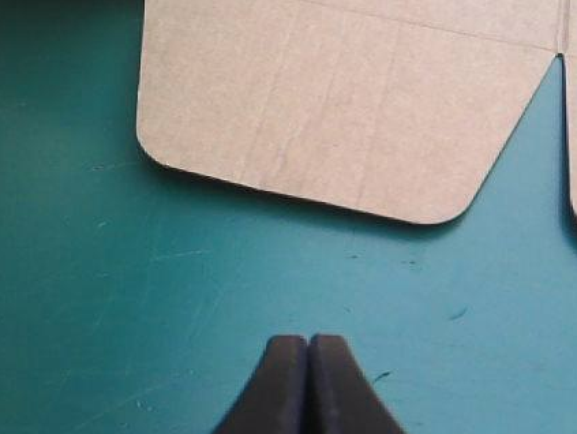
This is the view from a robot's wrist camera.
Assess if the spot at pixel (x=491, y=32) is at a larger distance from the camera than the spot at pixel (x=18, y=279).
=> yes
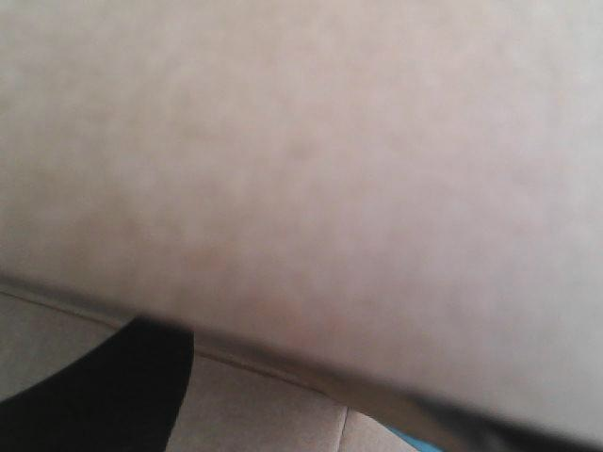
Assess if the spot at pixel (x=82, y=426) is at a larger distance from the camera than the spot at pixel (x=278, y=378).
=> no
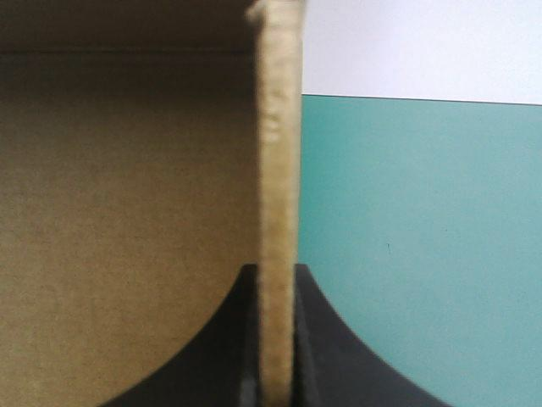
Assess if the spot at pixel (x=384, y=324) is at a larger distance from the camera than the spot at pixel (x=311, y=362).
=> yes
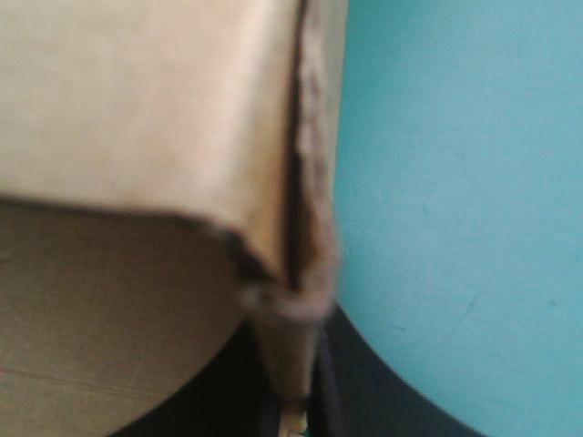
Assess if the spot at pixel (x=567, y=16) is at a larger distance from the camera than the spot at pixel (x=371, y=340).
=> yes
